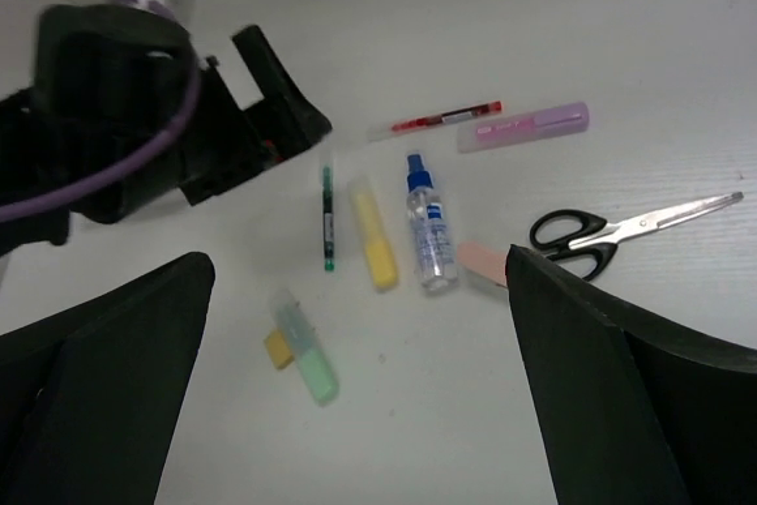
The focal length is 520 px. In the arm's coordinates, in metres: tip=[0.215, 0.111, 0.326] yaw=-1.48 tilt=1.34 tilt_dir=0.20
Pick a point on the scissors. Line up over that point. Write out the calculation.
Scissors: pixel (595, 240)
Where the gripper would land: (542, 369)
Gap right in the picture ≈ 0.057 m
Gap up in the picture ≈ 0.095 m
Picture right, in the arm's axes = (cos(yaw), sin(yaw)) = (cos(-1.48), sin(-1.48)) = (0.091, -0.996)
Picture up, in the arm's axes = (-sin(yaw), cos(yaw)) = (0.996, 0.091)
Move = gap right · picture right + gap up · picture up = 0.057 · (0.091, -0.996) + 0.095 · (0.996, 0.091) = (0.100, -0.048) m
Target = tip + move = (0.215, 0.111) + (0.100, -0.048) = (0.315, 0.063) m
Distance to move = √(0.100² + (-0.048)²) = 0.111 m
Lined up to begin with (within 0.02 m)? 0.111 ≥ 0.02, so no
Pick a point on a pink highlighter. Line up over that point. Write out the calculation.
Pink highlighter: pixel (569, 119)
Where the gripper would land: (542, 369)
Gap right in the picture ≈ 0.056 m
Gap up in the picture ≈ 0.204 m
Picture right, in the arm's axes = (cos(yaw), sin(yaw)) = (cos(-1.48), sin(-1.48)) = (0.091, -0.996)
Picture up, in the arm's axes = (-sin(yaw), cos(yaw)) = (0.996, 0.091)
Move = gap right · picture right + gap up · picture up = 0.056 · (0.091, -0.996) + 0.204 · (0.996, 0.091) = (0.208, -0.037) m
Target = tip + move = (0.215, 0.111) + (0.208, -0.037) = (0.423, 0.074) m
Distance to move = √(0.208² + (-0.037)²) = 0.211 m
Lined up to begin with (within 0.02 m)? 0.211 ≥ 0.02, so no
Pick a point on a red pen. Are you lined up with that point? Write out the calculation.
Red pen: pixel (401, 127)
Where the gripper would land: (542, 369)
Gap right in the picture ≈ -0.105 m
Gap up in the picture ≈ 0.245 m
Picture right, in the arm's axes = (cos(yaw), sin(yaw)) = (cos(-1.48), sin(-1.48)) = (0.091, -0.996)
Picture up, in the arm's axes = (-sin(yaw), cos(yaw)) = (0.996, 0.091)
Move = gap right · picture right + gap up · picture up = -0.105 · (0.091, -0.996) + 0.245 · (0.996, 0.091) = (0.234, 0.127) m
Target = tip + move = (0.215, 0.111) + (0.234, 0.127) = (0.449, 0.238) m
Distance to move = √(0.234² + 0.127²) = 0.266 m
Lined up (within 0.02 m)? 0.266 ≥ 0.02, so no
